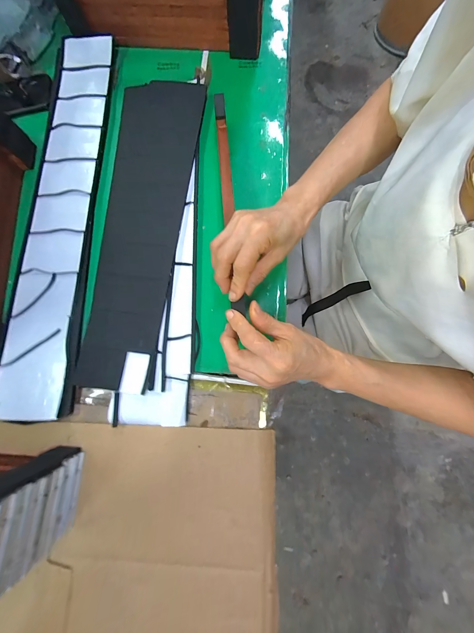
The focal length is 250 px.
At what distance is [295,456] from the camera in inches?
36.83

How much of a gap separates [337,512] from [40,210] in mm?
1166

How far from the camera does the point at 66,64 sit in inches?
15.87

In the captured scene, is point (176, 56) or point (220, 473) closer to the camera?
point (220, 473)

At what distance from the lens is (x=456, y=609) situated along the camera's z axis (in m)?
0.87

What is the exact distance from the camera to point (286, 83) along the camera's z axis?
1.284 feet

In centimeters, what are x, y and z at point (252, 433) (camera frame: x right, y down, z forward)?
(1.9, 13.7, 31.9)

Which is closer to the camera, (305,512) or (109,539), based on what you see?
(109,539)

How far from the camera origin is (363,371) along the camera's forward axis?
0.26 metres

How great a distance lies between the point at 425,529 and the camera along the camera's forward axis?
35.99 inches

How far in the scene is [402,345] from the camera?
0.37 m

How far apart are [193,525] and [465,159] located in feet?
1.38

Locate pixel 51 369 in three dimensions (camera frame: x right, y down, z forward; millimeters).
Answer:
(-242, 64, 333)

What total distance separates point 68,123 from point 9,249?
23.1 cm

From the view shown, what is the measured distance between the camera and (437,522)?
913 mm

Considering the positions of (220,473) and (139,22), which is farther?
(139,22)

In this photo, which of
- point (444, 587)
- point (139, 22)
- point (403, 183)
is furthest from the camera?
point (444, 587)

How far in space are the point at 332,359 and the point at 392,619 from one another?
1136 millimetres

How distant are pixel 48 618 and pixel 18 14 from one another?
33.03 inches

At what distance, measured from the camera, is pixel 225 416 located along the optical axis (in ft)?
1.07

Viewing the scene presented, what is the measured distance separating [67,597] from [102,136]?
24.25 inches

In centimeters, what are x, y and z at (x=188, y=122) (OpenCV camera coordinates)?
(-7.6, -30.7, 36.0)

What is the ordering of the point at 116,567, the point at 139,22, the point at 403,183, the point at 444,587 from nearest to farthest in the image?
the point at 403,183, the point at 116,567, the point at 139,22, the point at 444,587
